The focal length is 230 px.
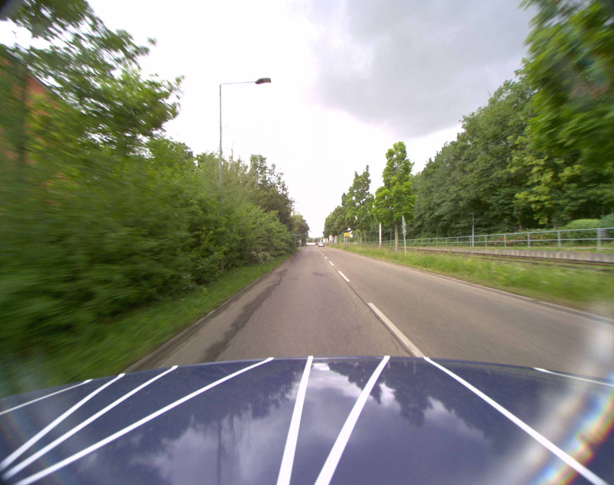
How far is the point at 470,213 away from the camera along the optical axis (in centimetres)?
2639

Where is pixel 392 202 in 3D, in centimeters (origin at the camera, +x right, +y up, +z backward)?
(666, 310, -1752)

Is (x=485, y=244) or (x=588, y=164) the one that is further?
(x=485, y=244)

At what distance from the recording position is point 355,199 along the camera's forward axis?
29633 mm

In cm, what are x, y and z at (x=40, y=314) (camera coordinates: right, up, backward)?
(-311, -84, -270)

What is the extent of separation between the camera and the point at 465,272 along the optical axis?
807cm

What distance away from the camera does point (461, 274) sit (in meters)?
8.27

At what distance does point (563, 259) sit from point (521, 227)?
34.4 feet

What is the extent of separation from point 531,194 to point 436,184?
1320 centimetres

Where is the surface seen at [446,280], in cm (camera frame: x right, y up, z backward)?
(516, -141, -820)

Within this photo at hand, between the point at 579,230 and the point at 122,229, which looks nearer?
the point at 122,229

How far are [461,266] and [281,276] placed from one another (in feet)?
24.9

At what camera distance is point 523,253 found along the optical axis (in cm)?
1653

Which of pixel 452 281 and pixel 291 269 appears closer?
pixel 452 281

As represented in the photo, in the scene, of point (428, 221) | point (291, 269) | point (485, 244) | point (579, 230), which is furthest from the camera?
point (428, 221)

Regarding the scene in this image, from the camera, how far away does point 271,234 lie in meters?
15.0

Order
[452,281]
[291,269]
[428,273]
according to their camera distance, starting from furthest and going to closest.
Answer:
1. [291,269]
2. [428,273]
3. [452,281]

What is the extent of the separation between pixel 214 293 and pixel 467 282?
819 centimetres

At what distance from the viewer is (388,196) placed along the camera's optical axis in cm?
1606

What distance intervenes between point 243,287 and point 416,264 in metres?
8.86

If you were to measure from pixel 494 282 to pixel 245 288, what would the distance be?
25.7 ft

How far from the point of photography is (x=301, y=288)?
811 cm

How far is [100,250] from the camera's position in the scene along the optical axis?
11.1ft
